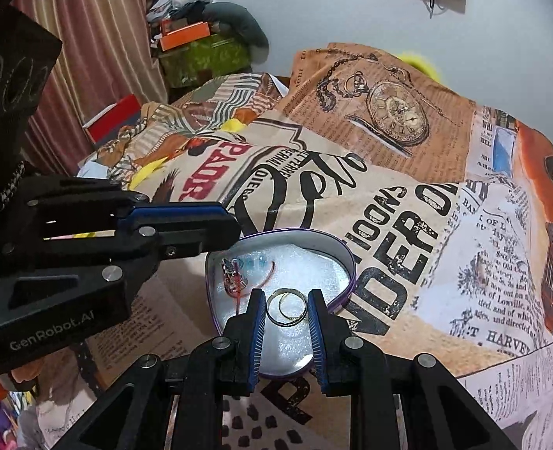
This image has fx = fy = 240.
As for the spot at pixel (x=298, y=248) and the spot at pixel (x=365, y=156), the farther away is the spot at pixel (x=365, y=156).
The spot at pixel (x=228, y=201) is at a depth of 22.3 cm.
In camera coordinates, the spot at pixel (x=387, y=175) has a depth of 28.3 cm.
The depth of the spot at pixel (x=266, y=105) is 76.7 cm.
